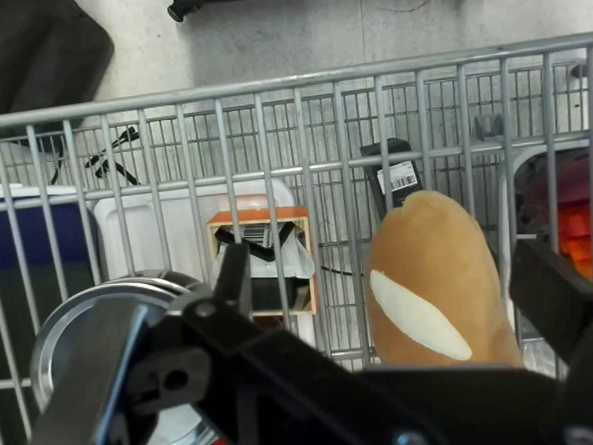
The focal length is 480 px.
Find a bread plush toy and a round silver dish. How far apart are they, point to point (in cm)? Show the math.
Bread plush toy: pixel (435, 305), depth ≈ 18.8 cm
Round silver dish: pixel (152, 287), depth ≈ 22.7 cm
Gap in the image plane ≈ 12.2 cm
Depth gap = 22.7 − 18.8 = 3.9 cm
Straight-line distance = √(gap in the image plane² + depth gap²) = √(12.2² + 3.9²) = 12.8 cm
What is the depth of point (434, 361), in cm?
19.0
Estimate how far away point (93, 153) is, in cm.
96.3
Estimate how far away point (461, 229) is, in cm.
19.8
